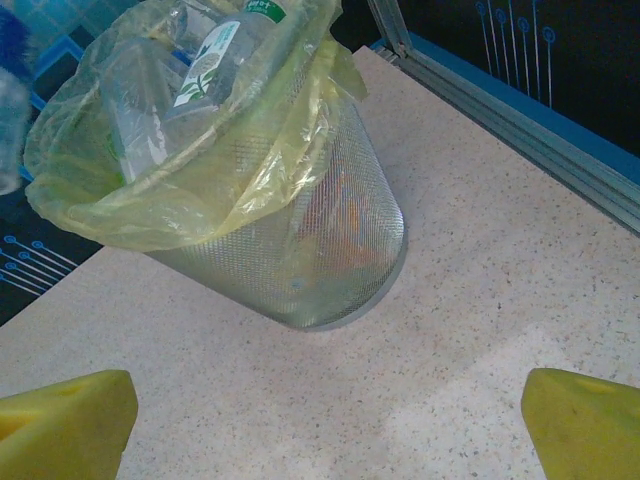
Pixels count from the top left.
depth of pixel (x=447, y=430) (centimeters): 33.2
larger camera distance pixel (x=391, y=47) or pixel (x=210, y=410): pixel (x=391, y=47)
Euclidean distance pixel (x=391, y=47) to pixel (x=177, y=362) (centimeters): 63.3
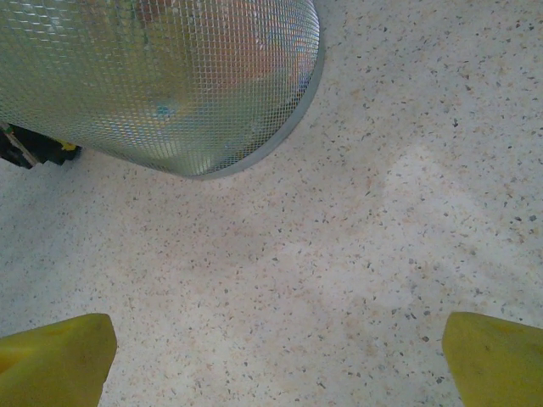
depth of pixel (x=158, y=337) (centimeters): 29.0
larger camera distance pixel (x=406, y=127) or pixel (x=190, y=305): pixel (x=190, y=305)
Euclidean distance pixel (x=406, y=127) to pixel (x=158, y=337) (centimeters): 26.7
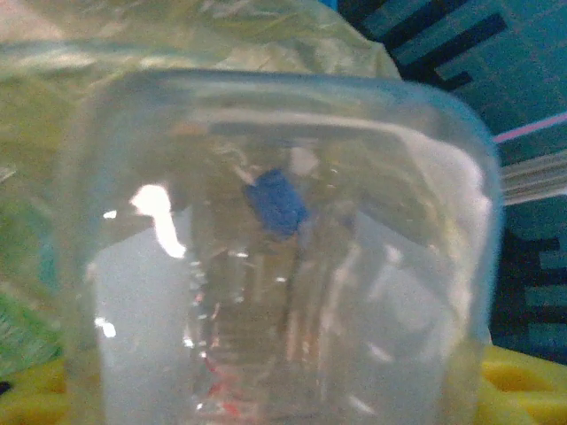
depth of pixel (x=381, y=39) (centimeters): 31.3
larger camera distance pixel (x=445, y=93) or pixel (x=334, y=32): pixel (x=445, y=93)
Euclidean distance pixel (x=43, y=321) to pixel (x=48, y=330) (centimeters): 0.2
